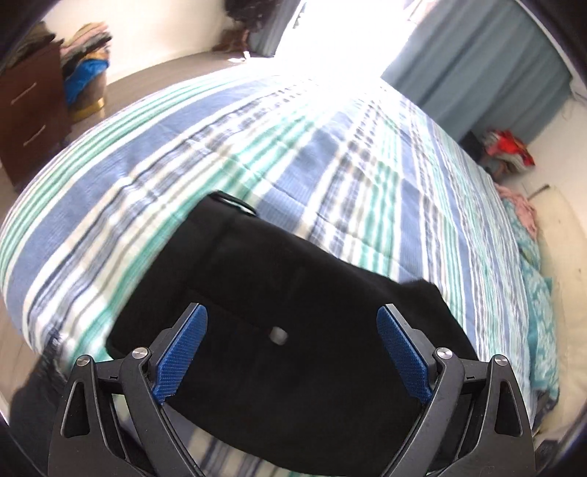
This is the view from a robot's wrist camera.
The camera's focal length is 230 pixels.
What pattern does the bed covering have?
Multicoloured stripes

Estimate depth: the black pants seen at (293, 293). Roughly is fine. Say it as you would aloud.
Seventeen centimetres.

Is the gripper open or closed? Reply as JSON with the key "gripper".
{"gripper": "open"}

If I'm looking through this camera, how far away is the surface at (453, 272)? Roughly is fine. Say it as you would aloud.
Thirty-six centimetres.

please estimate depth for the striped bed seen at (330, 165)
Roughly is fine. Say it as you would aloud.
Thirty-five centimetres.

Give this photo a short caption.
Gripper above dark clothing on a bed

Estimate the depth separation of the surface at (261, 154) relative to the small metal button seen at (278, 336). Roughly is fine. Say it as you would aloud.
Fourteen centimetres.

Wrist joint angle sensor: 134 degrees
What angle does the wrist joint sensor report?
The wrist joint sensor reports 134 degrees.

